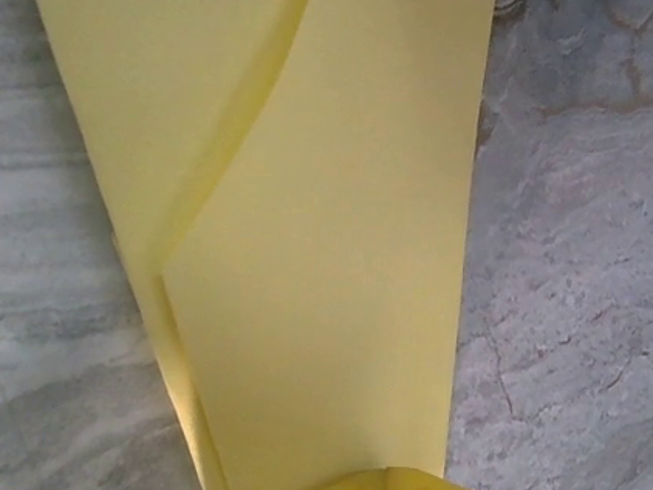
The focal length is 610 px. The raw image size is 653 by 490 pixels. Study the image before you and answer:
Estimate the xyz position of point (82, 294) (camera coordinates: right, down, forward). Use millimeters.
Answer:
(-27, 6, 69)

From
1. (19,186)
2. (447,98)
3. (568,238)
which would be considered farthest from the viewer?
(568,238)

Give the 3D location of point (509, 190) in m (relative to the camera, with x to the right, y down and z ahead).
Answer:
(0.032, -0.009, 0.104)

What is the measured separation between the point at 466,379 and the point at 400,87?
5.0 centimetres

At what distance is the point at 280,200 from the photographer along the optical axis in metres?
0.08

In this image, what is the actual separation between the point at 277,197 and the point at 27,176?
27 millimetres

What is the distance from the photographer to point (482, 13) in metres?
0.09

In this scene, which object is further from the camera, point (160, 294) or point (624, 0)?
point (624, 0)

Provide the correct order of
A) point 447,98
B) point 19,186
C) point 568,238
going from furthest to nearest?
point 568,238
point 447,98
point 19,186

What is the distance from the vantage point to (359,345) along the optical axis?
0.09 m

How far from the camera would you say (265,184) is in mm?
76

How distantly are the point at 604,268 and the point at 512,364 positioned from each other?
0.03 m

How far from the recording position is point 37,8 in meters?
0.07

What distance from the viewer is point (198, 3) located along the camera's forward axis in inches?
2.71

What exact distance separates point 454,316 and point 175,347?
0.04 metres

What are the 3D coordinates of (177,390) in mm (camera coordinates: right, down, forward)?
(-18, 18, 74)

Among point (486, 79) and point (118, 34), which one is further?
point (486, 79)

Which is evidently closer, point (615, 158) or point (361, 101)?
point (361, 101)

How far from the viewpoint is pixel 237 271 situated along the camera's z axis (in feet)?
0.25

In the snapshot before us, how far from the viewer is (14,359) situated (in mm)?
66

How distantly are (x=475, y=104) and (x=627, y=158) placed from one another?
0.05 m

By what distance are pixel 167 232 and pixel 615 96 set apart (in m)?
0.09

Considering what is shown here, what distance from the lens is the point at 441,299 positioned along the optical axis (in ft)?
0.31
